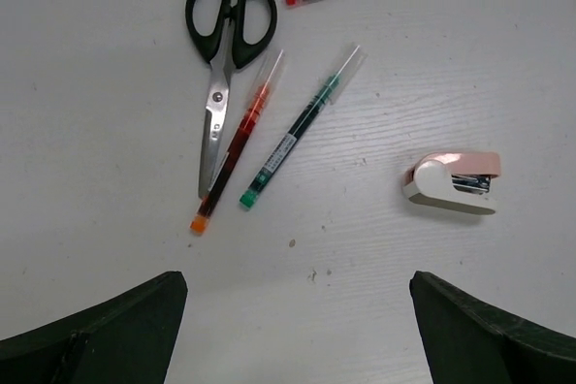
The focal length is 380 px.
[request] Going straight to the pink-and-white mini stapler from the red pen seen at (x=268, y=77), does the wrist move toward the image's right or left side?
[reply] Right.
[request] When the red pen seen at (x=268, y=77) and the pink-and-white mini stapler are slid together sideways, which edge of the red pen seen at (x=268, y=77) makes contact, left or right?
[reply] Right.
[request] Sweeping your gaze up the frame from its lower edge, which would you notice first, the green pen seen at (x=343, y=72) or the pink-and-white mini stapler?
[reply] The pink-and-white mini stapler.
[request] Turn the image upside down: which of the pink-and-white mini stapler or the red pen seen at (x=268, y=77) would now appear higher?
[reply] The pink-and-white mini stapler.
